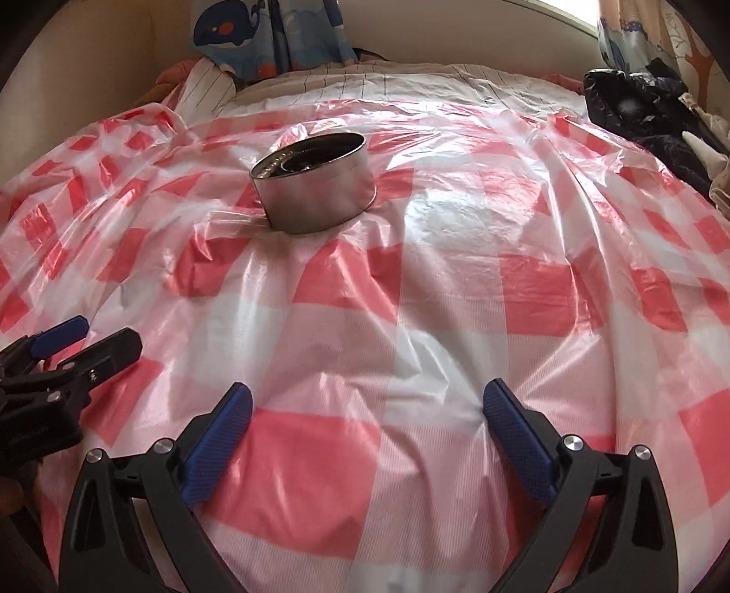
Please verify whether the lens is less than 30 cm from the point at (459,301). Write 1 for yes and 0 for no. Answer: 1
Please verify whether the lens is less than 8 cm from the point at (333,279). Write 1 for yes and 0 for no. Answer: 0
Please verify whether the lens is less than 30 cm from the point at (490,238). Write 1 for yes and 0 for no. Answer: 1
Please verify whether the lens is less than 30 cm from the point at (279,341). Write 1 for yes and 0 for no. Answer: 1
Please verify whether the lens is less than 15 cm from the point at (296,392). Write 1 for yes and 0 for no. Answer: 1
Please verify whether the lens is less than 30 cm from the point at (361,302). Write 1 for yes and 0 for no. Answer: 1
